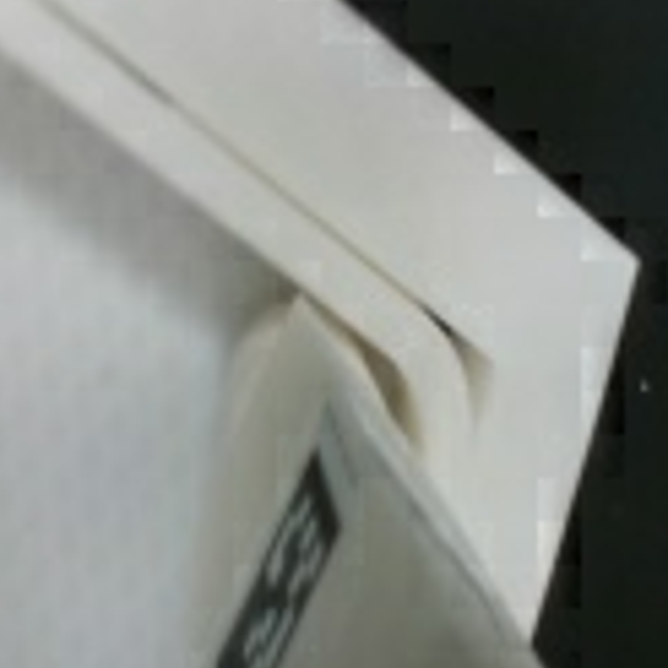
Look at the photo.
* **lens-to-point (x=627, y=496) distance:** 193 millimeters
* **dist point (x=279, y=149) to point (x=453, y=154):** 31 millimeters
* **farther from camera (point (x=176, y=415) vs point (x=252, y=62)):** point (x=176, y=415)
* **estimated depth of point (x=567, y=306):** 157 millimeters
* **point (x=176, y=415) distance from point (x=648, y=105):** 106 millimeters
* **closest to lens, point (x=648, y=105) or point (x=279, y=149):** point (x=279, y=149)
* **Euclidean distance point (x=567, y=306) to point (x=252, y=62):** 62 millimeters
